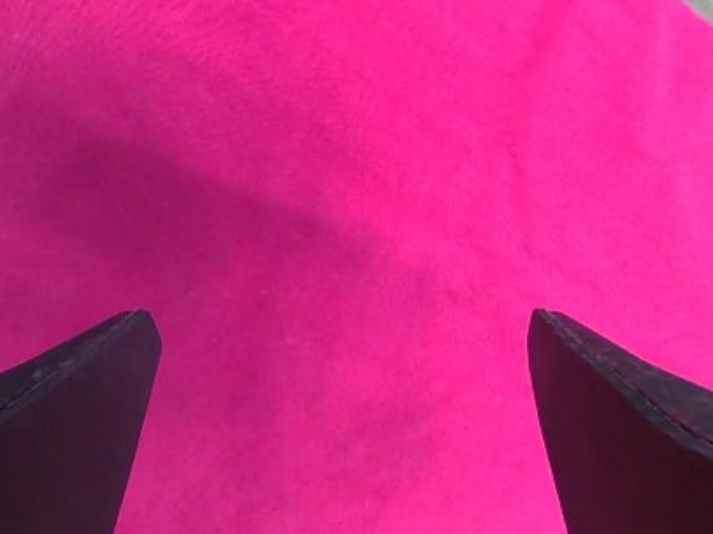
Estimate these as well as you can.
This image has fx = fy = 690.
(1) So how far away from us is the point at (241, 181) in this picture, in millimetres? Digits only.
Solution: 183
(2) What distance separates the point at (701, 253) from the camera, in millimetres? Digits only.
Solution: 248
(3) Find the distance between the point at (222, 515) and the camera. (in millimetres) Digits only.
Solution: 204
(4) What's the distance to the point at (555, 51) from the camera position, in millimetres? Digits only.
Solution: 207
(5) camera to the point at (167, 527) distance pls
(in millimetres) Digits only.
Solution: 198
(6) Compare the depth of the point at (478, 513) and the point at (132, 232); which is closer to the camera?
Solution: point at (132, 232)
